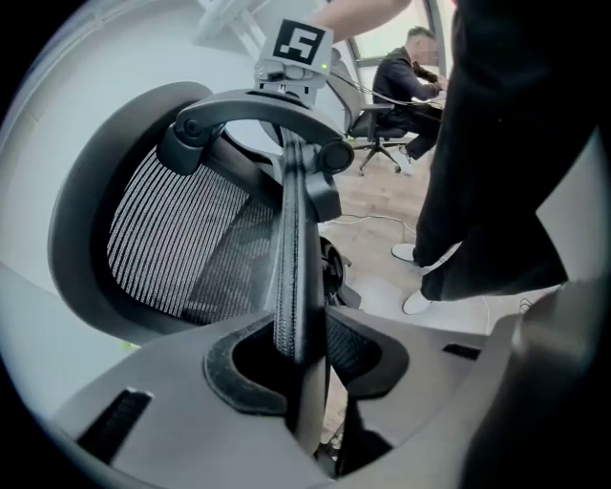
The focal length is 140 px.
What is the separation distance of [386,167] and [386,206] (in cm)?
56.9

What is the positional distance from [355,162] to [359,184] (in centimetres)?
40.2

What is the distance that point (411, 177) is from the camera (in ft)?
4.016

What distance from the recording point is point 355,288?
1049mm

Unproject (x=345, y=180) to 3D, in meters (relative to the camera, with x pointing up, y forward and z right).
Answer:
(0.715, 1.537, 0.449)

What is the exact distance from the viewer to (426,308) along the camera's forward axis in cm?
78.9

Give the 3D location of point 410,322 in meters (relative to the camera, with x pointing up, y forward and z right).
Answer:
(-0.559, 0.800, 0.736)

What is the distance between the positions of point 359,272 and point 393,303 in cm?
34.5

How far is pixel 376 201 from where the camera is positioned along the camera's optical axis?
50.23 inches

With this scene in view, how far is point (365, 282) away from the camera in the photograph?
3.420 ft

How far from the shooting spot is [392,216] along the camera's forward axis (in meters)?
1.153

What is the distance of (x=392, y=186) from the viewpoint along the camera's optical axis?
1268 mm

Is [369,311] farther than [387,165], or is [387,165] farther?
[387,165]

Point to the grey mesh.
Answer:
[163,240]

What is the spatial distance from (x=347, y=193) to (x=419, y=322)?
1.314 m

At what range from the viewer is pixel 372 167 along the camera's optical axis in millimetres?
1464

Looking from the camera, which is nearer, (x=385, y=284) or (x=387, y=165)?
(x=385, y=284)
